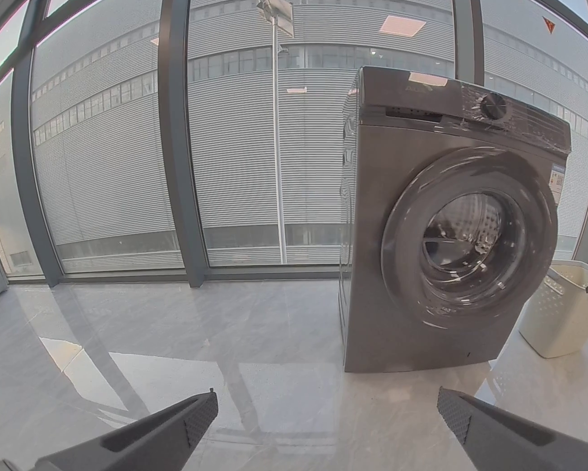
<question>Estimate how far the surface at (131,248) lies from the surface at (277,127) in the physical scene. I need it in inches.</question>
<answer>That's roughly 46.8 inches.</answer>
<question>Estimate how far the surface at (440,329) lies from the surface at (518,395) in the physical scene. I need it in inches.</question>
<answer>That's roughly 16.3 inches.</answer>
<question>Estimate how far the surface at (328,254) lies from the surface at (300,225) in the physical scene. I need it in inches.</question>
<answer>That's roughly 9.3 inches.</answer>
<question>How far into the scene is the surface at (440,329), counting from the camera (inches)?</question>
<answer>22.3 inches, roughly.</answer>
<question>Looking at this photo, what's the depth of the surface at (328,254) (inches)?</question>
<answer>The depth is 52.9 inches.</answer>
